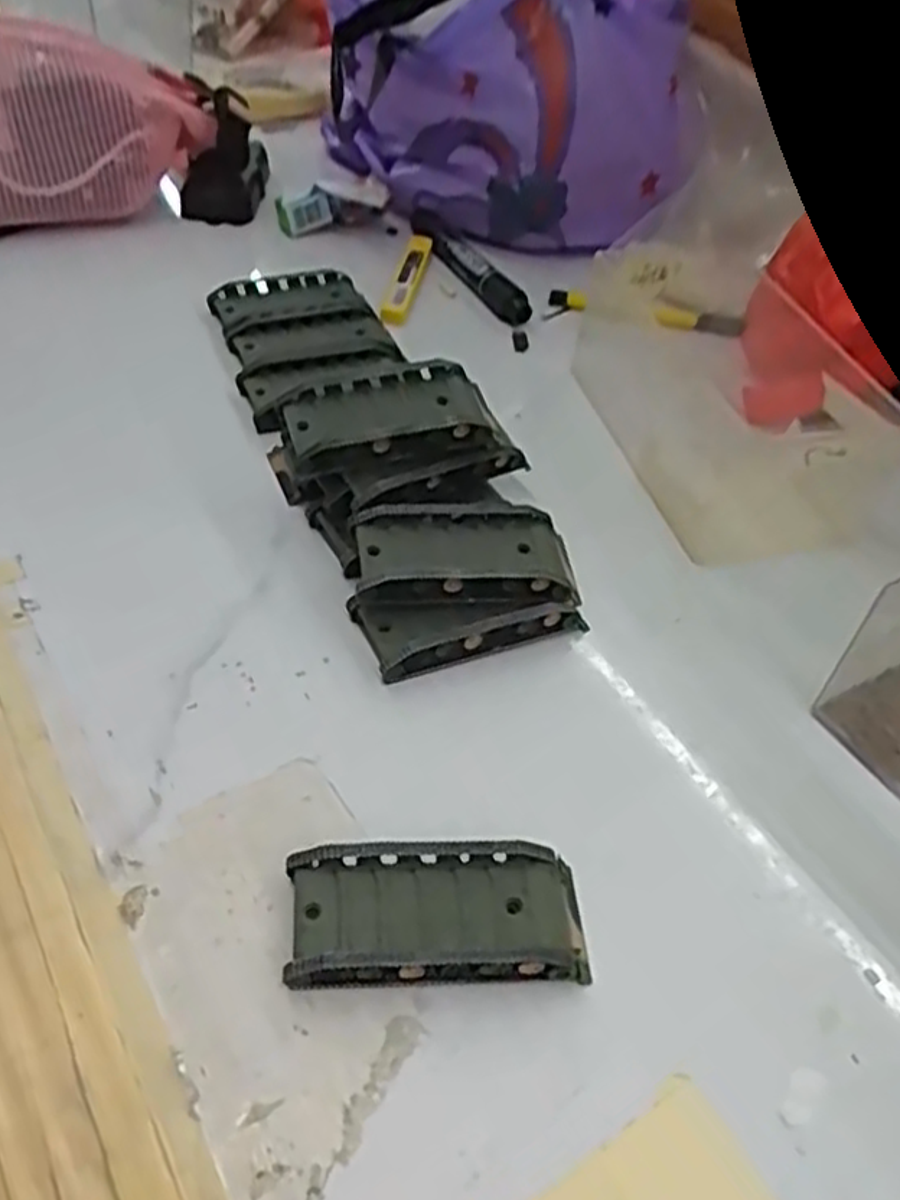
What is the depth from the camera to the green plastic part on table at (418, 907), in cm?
30.1
